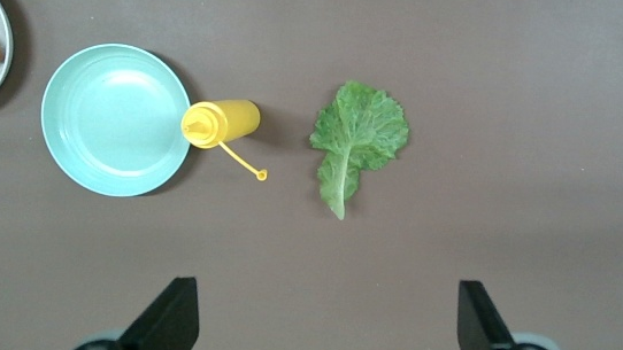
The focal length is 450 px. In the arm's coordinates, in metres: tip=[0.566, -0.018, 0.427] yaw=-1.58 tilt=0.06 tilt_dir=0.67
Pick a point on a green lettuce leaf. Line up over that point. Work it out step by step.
Green lettuce leaf: at (362, 130)
Where the gripper would land: (361, 152)
Error right in the picture ≈ 0.003 m
Error up in the picture ≈ 0.029 m
Picture right, in the arm's axes = (cos(yaw), sin(yaw)) = (cos(-1.58), sin(-1.58)) = (-0.009, -1.000)
Picture up, in the arm's axes = (-sin(yaw), cos(yaw)) = (1.000, -0.009)
Move = error right * picture right + error up * picture up = 0.003 * (-0.009, -1.000) + 0.029 * (1.000, -0.009) = (0.029, -0.003) m
New position = tip + move = (0.566, -0.018) + (0.029, -0.003) = (0.595, -0.021) m
Distance to move = sqrt(0.029^2 + (-0.003)^2) = 0.029 m
Lined up before moving (within 0.02 m)? 0.029 >= 0.02, so no
